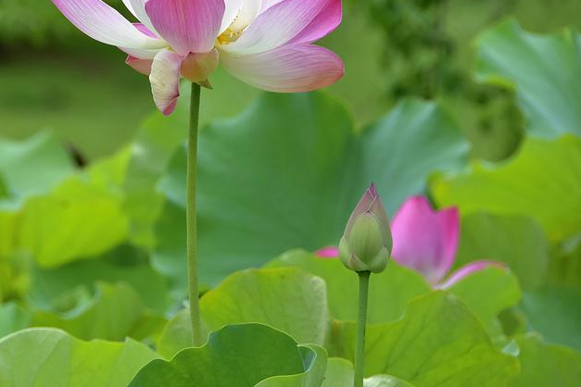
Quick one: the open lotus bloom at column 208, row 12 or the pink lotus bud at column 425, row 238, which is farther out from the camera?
The pink lotus bud, by depth.

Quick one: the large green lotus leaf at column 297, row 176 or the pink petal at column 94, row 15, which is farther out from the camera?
The large green lotus leaf, by depth.

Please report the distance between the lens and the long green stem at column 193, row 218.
It's 102.1 cm away.

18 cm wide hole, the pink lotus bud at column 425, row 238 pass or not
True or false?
true

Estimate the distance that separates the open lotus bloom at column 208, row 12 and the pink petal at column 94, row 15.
roughly 8.3 cm

